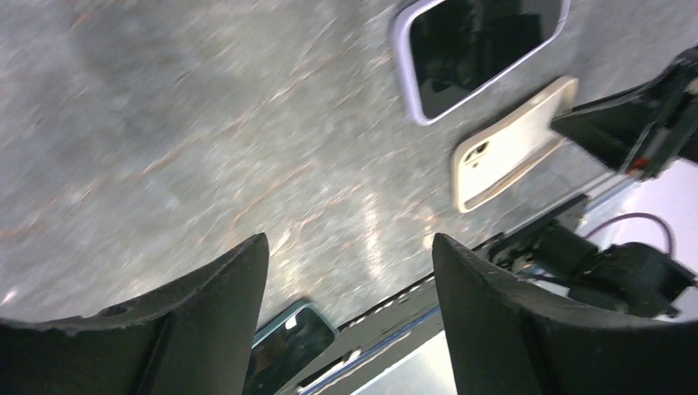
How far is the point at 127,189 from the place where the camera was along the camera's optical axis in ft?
0.556

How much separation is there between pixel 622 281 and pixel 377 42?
0.354m

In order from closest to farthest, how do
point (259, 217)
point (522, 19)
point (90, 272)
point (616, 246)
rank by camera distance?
point (90, 272) < point (259, 217) < point (522, 19) < point (616, 246)

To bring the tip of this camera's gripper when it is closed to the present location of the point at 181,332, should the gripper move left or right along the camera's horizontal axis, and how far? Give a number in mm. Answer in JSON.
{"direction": "left", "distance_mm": 34}

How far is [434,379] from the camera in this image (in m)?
0.516

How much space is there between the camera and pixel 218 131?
180 millimetres

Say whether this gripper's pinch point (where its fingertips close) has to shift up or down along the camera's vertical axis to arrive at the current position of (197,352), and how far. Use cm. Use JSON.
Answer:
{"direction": "down", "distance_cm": 1.7}

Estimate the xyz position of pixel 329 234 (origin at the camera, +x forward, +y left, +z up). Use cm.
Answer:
(26.0, 1.8, -2.6)

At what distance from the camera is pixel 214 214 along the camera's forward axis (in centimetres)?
20.1

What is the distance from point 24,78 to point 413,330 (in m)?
0.382

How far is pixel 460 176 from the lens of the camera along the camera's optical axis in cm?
30.3

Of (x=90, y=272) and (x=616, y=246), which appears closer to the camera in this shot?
(x=90, y=272)

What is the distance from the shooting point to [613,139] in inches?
11.94

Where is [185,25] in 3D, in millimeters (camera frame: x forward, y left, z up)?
(151, 72, 74)

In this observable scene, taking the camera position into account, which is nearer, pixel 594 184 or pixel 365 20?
pixel 365 20

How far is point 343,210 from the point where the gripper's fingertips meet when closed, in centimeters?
10.7

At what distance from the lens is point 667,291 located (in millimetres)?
350

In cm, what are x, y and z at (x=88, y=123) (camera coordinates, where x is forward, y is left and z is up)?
(14.9, 11.2, 3.2)

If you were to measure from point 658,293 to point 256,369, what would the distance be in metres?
0.386

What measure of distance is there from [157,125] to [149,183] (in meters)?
0.030

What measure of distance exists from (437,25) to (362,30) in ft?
0.155

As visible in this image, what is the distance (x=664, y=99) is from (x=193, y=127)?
0.317 m

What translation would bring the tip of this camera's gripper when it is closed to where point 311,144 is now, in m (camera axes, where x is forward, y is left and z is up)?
(0.065, 0.024, 0.051)

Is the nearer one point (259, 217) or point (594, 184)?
point (259, 217)

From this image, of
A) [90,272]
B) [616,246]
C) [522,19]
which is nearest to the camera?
[90,272]

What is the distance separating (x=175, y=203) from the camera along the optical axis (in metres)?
0.186

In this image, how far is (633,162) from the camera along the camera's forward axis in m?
0.289
